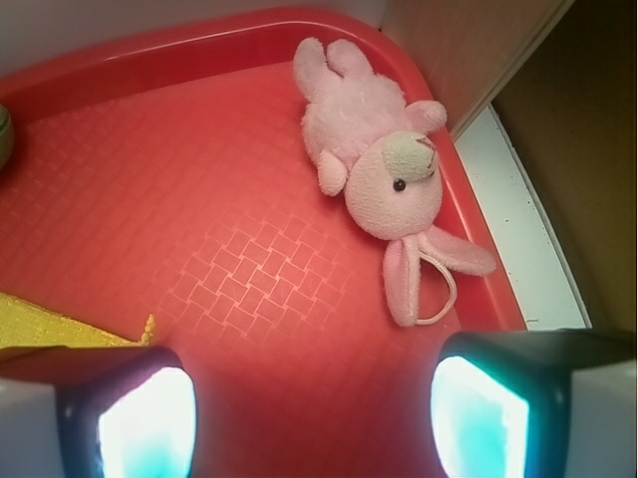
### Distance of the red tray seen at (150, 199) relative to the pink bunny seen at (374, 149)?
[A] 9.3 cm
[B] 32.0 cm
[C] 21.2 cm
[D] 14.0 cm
A

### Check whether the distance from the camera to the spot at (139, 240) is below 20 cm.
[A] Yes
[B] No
A

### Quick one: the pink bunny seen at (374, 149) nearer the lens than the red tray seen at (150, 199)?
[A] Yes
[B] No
A

